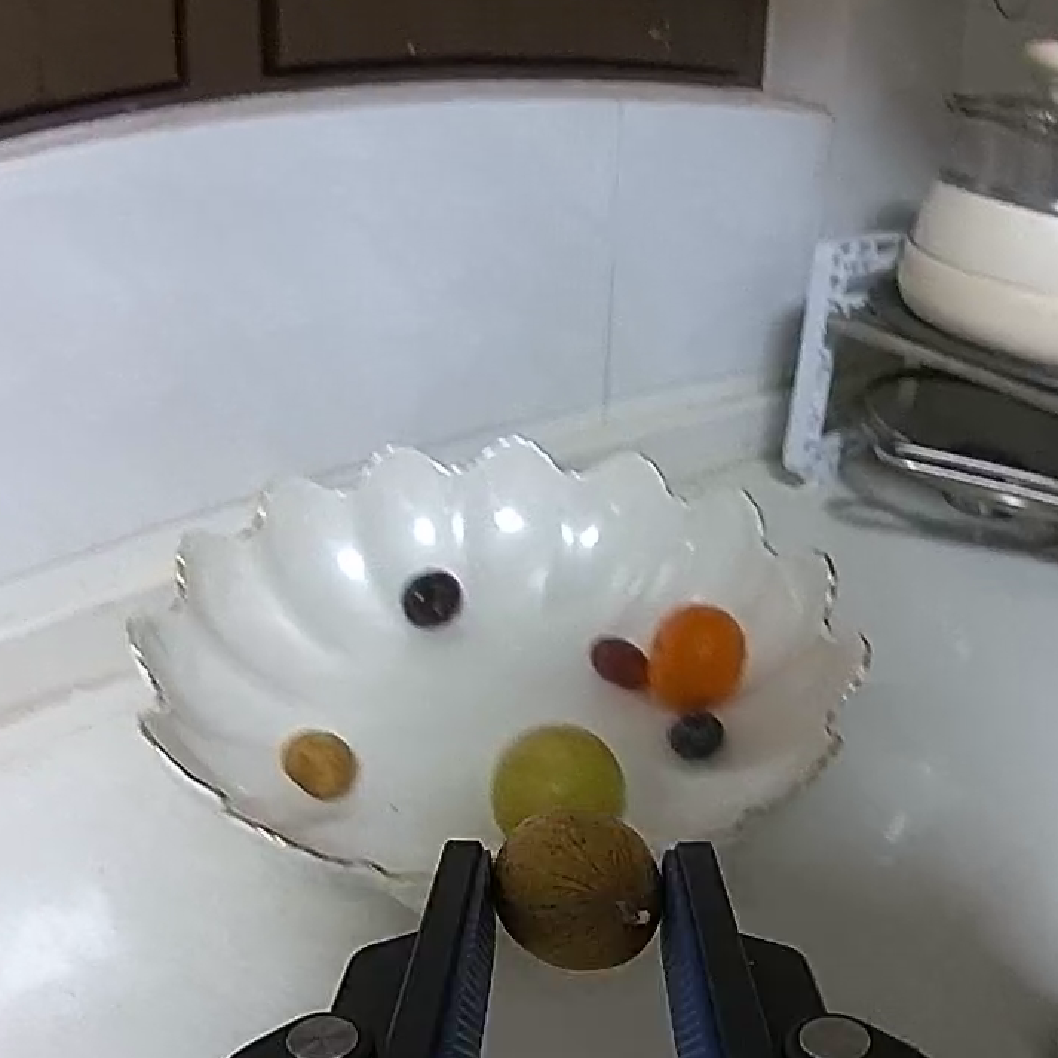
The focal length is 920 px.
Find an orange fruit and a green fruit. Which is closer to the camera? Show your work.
Orange fruit: pixel (696, 656), depth ≈ 37.8 cm
Green fruit: pixel (557, 779), depth ≈ 31.0 cm
Depths: 31.0 < 37.8
Answer: green fruit
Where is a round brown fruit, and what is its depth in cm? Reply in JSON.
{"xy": [579, 913], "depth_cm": 11.5}
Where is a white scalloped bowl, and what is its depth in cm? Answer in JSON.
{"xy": [230, 579], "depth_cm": 39.1}
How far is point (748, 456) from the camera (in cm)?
63.2
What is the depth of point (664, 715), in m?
0.395
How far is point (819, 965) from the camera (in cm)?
30.2
